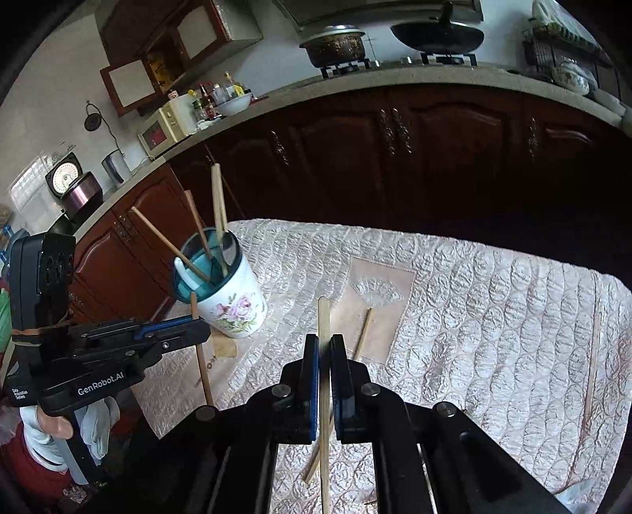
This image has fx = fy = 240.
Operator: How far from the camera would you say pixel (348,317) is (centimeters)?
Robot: Roughly 33.6 cm from the viewpoint.
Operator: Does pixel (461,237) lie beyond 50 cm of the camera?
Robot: yep
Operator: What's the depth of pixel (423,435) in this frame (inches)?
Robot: About 2.6 in.
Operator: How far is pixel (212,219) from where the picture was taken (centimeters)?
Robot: Approximately 134.7 cm.
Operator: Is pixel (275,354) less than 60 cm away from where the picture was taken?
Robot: yep
